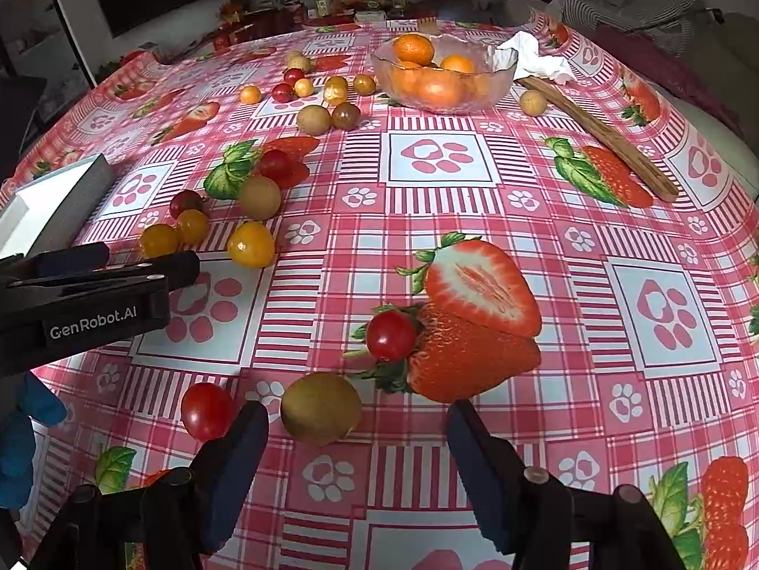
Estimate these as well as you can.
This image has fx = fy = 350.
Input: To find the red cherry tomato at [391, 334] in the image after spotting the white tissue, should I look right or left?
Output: left
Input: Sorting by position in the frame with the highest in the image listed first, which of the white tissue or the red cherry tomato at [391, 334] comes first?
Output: the white tissue
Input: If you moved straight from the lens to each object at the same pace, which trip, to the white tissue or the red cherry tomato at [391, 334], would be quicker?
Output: the red cherry tomato
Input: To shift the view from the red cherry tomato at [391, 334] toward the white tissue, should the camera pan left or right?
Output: right
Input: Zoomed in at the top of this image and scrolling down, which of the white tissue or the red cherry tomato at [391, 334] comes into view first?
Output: the white tissue
